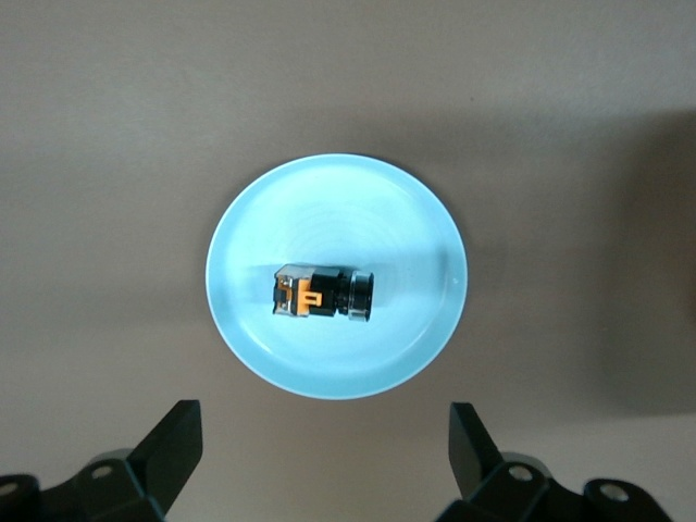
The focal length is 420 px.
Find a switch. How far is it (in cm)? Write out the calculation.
Location: (323, 295)
Opposite edges: (274, 289), (372, 294)
Size in the image = sqrt((372 - 274)^2 + (294 - 289)^2) = 98 px
True size ≈ 6.6 cm
Depth = focal length * true size / size in the image = 420 * 6.6 / 98 = 28.3 cm
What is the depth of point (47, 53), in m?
0.268
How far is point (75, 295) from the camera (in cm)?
31.9
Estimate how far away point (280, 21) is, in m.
0.266
